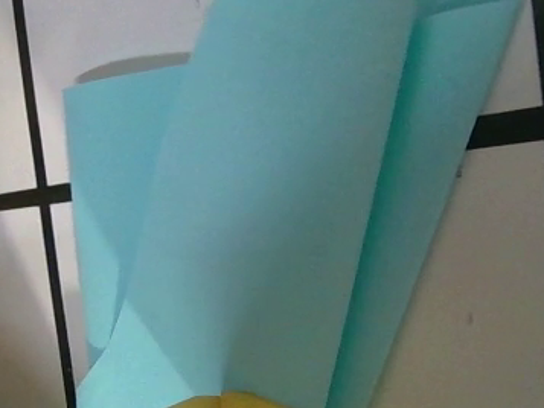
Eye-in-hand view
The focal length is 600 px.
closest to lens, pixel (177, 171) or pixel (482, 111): Pixel (482, 111)
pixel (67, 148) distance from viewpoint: 5 in
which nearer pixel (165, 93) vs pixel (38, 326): Pixel (165, 93)
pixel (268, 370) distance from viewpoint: 4 in
